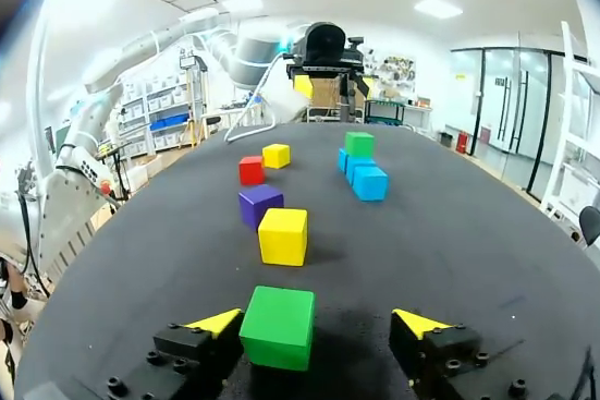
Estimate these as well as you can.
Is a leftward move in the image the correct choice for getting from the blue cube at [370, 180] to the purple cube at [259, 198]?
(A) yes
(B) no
(A)
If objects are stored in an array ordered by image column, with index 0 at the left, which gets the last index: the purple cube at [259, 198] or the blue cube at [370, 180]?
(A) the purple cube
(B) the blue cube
(B)
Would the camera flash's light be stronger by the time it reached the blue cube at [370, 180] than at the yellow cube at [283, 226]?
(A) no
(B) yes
(A)
